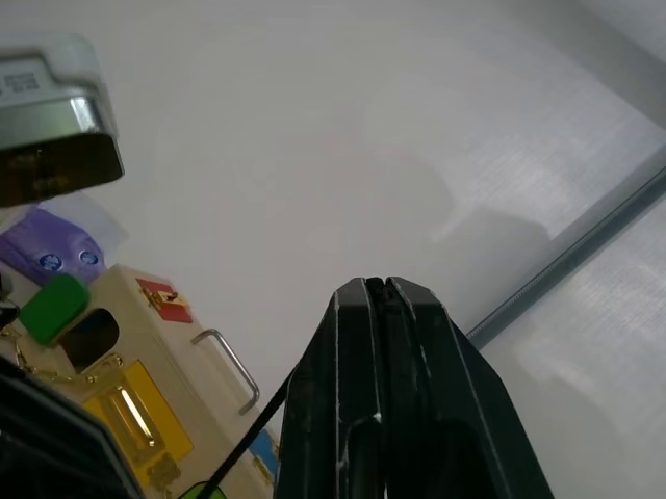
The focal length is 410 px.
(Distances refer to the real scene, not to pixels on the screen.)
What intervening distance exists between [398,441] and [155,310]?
1.259 ft

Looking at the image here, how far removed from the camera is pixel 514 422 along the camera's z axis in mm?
61

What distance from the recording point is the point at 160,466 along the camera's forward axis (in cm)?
34.2

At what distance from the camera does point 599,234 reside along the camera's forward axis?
0.561 meters

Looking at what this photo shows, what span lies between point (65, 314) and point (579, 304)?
614 mm

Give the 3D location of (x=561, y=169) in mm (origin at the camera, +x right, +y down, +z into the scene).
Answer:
(341, -116, 594)

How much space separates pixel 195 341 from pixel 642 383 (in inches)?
22.06

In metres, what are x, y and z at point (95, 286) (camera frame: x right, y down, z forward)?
(-0.225, 0.036, 0.395)

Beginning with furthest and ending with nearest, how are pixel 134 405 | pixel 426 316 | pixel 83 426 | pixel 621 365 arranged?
1. pixel 621 365
2. pixel 134 405
3. pixel 83 426
4. pixel 426 316

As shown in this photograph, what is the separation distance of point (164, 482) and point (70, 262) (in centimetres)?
28.2

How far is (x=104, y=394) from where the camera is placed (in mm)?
358

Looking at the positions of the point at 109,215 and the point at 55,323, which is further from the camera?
the point at 109,215

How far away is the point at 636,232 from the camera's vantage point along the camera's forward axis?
21.91 inches

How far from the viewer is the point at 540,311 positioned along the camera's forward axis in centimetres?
56.1

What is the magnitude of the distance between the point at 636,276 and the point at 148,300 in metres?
0.613

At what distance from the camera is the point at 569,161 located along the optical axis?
593mm

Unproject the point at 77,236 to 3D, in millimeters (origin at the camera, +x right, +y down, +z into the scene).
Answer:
(-307, -16, 500)

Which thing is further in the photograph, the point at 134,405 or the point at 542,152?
the point at 542,152

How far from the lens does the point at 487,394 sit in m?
0.063

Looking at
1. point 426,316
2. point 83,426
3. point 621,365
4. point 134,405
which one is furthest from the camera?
point 621,365

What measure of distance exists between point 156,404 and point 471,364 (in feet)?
1.170

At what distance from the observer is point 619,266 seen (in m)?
0.554
